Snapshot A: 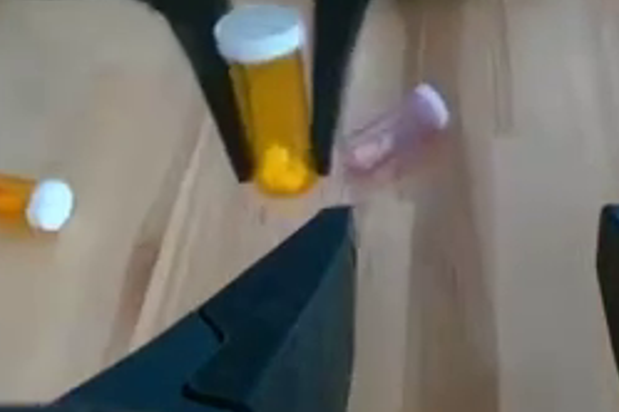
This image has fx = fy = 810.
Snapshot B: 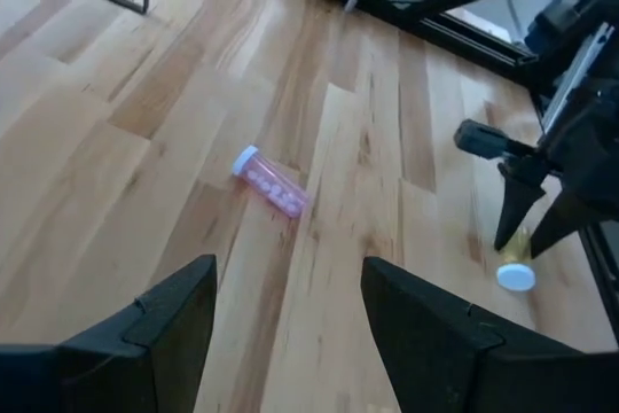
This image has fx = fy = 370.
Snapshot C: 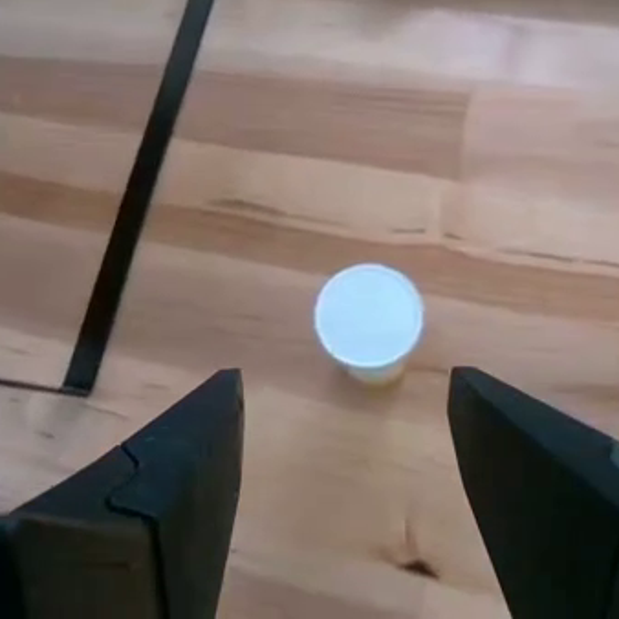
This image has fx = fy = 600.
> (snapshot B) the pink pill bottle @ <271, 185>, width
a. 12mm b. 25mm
b
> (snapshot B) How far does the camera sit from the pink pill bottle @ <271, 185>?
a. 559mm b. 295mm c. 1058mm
b
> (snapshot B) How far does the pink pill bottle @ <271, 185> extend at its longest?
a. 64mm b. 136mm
a
